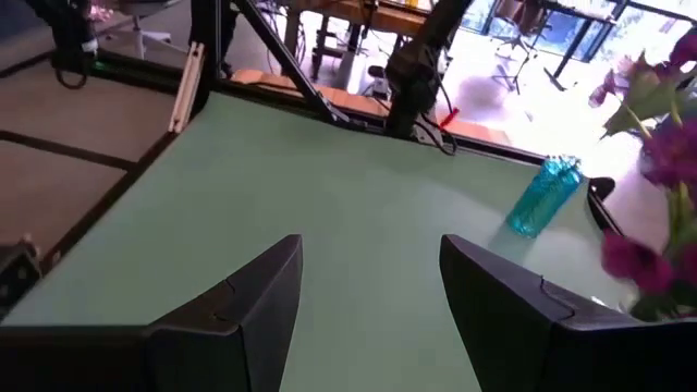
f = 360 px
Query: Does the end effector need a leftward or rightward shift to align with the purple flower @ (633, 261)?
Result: right
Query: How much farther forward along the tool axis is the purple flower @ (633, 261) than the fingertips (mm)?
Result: roughly 69 mm
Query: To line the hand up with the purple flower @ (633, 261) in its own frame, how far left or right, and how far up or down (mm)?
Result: 144 mm right, then 46 mm down
